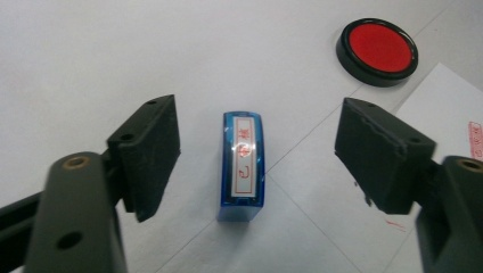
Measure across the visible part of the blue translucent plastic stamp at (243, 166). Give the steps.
Physical size: about 1.8 cm
Edge pixels: (223, 165), (264, 168)
Size in pixels = sqrt((264 - 223)^2 + (168 - 165)^2) = 41 px
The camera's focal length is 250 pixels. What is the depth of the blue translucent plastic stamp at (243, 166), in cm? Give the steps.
Depth = focal length * physical size / size in pixels = 250 * 1.8 / 41 = 11.0 cm
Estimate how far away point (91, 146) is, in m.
0.161
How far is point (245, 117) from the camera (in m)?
0.120
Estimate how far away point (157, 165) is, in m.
0.087
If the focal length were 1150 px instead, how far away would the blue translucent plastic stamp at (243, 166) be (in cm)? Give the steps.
Depth = focal length * physical size / size in pixels = 1150 * 1.8 / 41 = 50.5 cm
